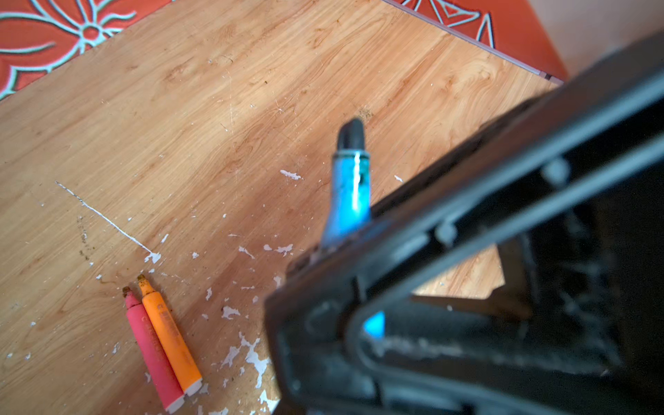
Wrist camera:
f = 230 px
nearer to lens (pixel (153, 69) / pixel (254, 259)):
Pixel (254, 259)
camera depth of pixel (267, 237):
10.6 inches
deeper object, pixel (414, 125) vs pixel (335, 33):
Pixel (335, 33)
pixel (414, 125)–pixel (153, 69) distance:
16.4 inches
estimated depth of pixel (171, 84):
14.1 inches
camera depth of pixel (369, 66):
14.9 inches
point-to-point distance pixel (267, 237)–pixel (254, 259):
1.1 inches
